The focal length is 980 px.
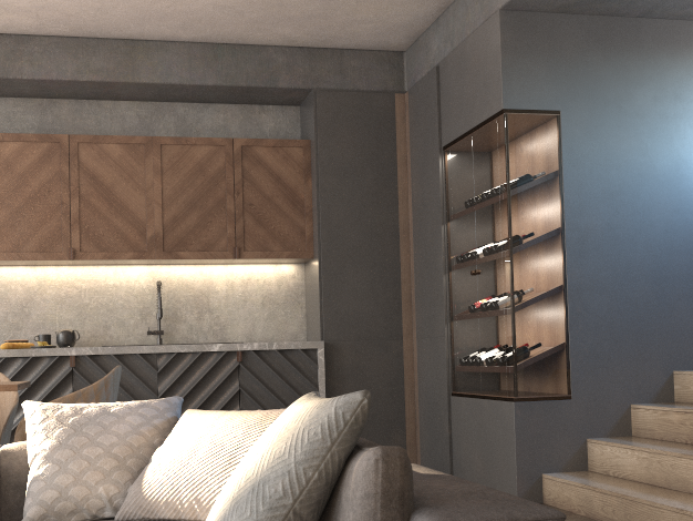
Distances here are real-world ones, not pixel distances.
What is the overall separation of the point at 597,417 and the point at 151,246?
3.22m

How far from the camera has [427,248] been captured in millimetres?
6711

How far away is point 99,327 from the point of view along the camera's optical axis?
7.00 m

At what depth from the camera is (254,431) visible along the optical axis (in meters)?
2.83

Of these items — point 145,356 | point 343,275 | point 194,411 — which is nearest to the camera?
point 194,411

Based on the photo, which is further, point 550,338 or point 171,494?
point 550,338

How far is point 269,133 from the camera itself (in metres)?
7.45

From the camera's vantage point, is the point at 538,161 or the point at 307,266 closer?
the point at 538,161

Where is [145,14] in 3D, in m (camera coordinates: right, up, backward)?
(-1.28, 1.56, -6.33)

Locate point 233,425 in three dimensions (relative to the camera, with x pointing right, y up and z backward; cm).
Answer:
(-34, -49, -289)

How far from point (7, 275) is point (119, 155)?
3.83 ft

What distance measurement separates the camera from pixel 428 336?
21.9ft

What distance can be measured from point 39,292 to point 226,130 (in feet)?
5.94

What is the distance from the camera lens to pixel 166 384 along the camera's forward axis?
6.52 metres

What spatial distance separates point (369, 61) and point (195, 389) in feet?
8.76

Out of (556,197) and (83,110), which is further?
(83,110)

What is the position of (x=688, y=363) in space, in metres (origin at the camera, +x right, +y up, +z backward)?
(1.97, -0.59, -5.65)

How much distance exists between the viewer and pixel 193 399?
6555 millimetres

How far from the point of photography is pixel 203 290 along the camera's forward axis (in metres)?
7.21

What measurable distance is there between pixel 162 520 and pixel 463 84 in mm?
3997

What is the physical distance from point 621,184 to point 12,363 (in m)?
3.96

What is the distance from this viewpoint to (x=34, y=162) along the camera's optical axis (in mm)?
6679

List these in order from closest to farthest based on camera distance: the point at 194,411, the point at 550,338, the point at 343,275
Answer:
the point at 194,411 → the point at 550,338 → the point at 343,275
